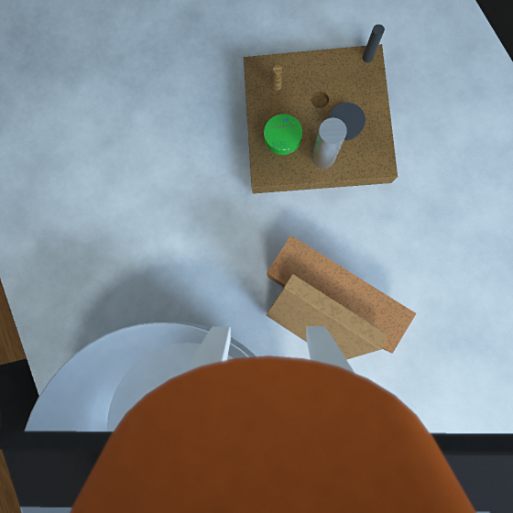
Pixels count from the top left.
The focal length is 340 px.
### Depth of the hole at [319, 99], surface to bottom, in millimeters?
7

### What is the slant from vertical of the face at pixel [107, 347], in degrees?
11

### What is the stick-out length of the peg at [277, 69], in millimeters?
28

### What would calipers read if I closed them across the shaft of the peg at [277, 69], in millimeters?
9

